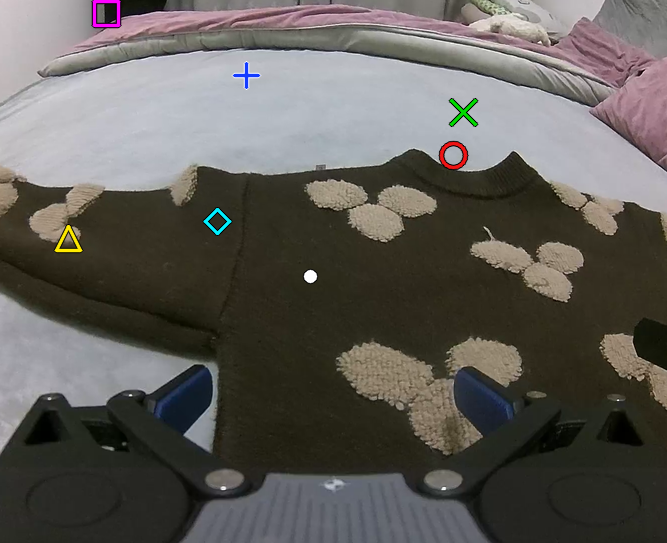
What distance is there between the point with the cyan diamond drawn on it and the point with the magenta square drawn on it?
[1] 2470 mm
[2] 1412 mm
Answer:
[1] 2470 mm
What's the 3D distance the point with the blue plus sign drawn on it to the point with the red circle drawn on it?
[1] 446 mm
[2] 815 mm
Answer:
[1] 446 mm
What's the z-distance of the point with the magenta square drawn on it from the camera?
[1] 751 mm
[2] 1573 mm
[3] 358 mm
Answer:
[2] 1573 mm
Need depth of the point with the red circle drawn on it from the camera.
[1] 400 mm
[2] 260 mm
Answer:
[1] 400 mm
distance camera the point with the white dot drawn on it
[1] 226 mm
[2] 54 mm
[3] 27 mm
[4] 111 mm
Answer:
[1] 226 mm
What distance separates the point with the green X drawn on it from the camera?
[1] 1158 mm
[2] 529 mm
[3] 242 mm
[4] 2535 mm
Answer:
[2] 529 mm
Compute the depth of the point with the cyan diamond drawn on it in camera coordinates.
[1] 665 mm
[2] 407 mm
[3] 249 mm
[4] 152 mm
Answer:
[3] 249 mm
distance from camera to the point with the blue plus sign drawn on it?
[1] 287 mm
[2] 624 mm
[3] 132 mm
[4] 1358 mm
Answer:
[2] 624 mm
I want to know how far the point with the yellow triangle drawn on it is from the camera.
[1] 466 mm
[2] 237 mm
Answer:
[2] 237 mm
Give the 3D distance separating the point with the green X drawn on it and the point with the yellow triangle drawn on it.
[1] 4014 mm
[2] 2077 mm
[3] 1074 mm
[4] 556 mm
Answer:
[4] 556 mm
